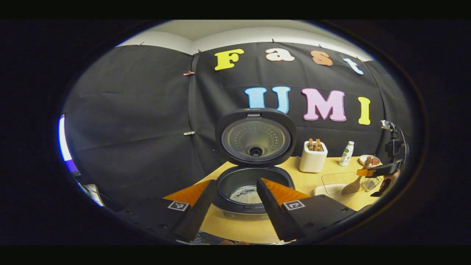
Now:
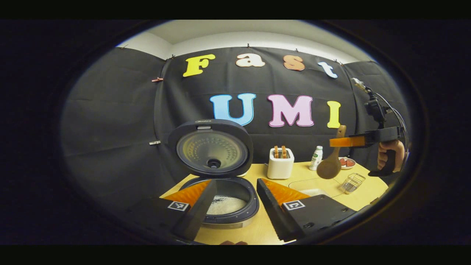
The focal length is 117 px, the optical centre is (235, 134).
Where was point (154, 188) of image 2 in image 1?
[182, 180]
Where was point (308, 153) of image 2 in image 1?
[340, 148]
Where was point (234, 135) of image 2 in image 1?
[281, 124]
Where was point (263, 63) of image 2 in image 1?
[293, 58]
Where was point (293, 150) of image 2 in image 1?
[326, 144]
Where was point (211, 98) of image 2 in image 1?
[246, 91]
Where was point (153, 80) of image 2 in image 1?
[184, 74]
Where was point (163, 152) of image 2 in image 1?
[197, 142]
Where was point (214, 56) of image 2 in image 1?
[242, 51]
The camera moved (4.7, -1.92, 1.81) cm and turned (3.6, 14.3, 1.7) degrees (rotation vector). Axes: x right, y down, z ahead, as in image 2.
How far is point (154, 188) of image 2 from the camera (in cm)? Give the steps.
Same point in image 1: (182, 180)
Lens distortion: too large to triangulate
Estimated depth ≈ 83.2 cm
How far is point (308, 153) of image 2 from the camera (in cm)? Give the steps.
Same point in image 1: (340, 148)
Lens distortion: too large to triangulate
Estimated depth ≈ 77.8 cm
